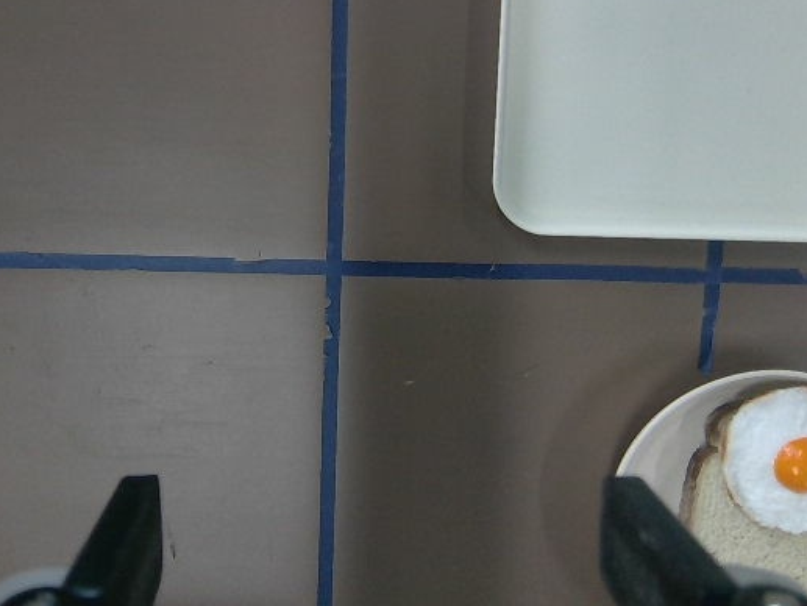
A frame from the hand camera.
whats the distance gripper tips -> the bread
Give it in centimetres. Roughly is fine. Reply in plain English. 41 centimetres away.
